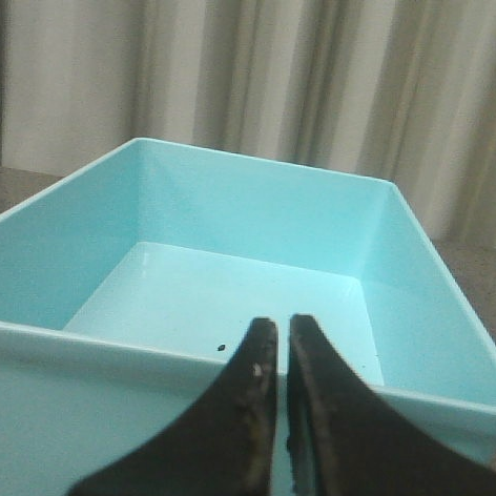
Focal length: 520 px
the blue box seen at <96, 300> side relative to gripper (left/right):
left
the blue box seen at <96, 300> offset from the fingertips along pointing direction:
24.9 centimetres
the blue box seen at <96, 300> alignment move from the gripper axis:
left: 13.5 centimetres, down: 11.2 centimetres
